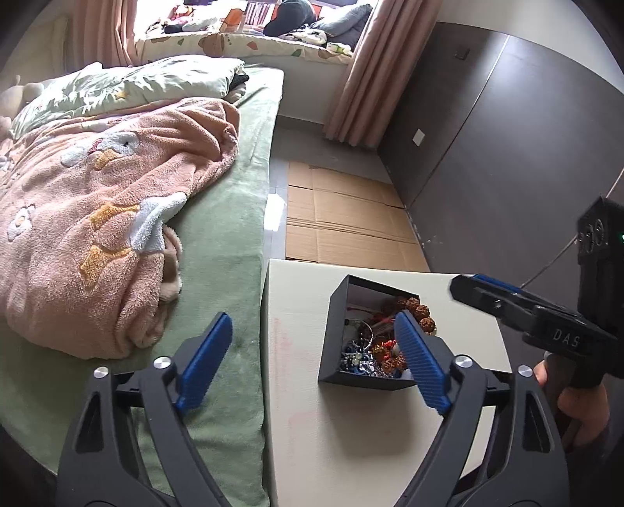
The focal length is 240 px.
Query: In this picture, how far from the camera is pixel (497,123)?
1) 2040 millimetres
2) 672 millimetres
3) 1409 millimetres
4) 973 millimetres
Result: 2
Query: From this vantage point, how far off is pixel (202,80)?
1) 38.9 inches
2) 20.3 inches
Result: 2
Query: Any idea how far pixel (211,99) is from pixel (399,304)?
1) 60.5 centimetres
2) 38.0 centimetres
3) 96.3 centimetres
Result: 1
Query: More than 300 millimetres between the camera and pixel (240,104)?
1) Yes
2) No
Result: 1
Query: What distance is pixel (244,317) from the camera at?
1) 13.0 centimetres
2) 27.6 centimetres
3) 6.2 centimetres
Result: 2
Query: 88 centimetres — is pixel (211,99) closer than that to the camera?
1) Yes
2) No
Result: 1
